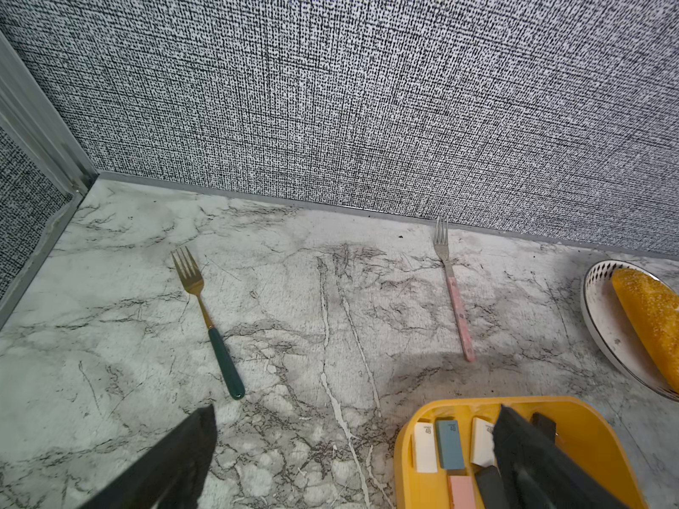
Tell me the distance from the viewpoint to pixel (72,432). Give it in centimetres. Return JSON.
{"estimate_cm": 27.6}

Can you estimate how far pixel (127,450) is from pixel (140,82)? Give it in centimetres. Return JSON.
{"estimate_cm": 38.3}

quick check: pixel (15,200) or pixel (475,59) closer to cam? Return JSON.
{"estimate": "pixel (475,59)"}

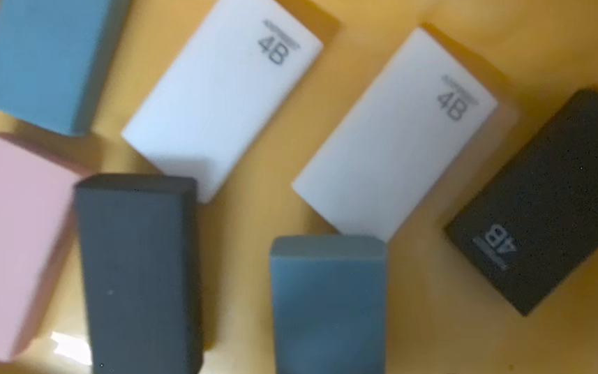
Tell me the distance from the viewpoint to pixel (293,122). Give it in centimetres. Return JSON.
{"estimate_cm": 11.8}

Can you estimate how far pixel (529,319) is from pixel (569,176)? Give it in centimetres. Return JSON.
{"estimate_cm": 3.9}

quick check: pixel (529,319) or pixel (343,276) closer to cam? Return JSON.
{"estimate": "pixel (343,276)"}

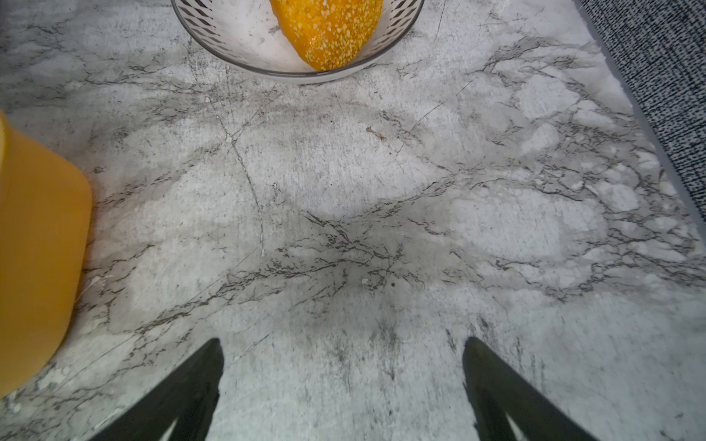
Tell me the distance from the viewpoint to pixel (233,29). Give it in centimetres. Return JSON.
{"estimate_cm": 22.3}

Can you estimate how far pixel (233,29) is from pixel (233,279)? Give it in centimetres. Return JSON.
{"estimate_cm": 20.6}

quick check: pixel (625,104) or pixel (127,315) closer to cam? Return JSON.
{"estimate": "pixel (127,315)"}

